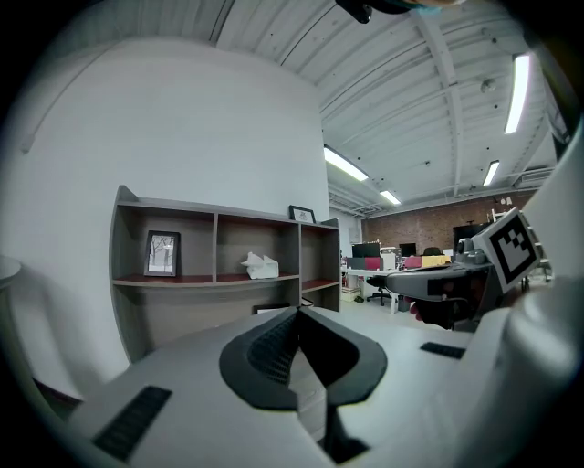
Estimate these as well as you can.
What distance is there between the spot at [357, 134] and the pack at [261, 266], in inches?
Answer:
roughly 89.5 in
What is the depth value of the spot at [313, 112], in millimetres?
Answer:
roughly 933 mm
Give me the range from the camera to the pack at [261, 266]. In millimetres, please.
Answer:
roughly 450 mm
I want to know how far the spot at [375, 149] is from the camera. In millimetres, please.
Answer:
roughly 2041 mm
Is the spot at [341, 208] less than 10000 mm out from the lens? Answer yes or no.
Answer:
yes
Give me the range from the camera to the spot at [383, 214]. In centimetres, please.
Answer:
roughly 483.4 cm
